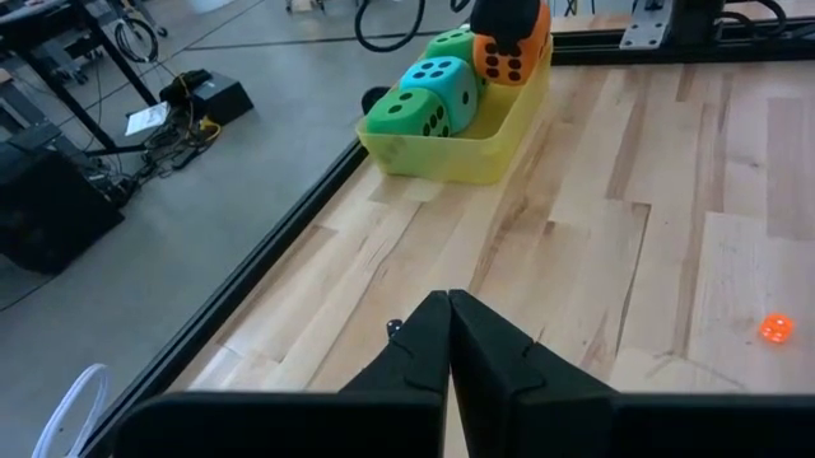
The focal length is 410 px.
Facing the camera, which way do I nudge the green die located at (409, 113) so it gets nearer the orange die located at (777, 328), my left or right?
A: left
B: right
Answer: A
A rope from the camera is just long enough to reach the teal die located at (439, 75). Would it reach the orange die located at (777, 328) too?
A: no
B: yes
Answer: B
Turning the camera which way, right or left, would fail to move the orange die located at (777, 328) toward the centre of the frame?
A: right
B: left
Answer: B
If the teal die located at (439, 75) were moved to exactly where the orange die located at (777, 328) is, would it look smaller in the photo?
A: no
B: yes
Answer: A
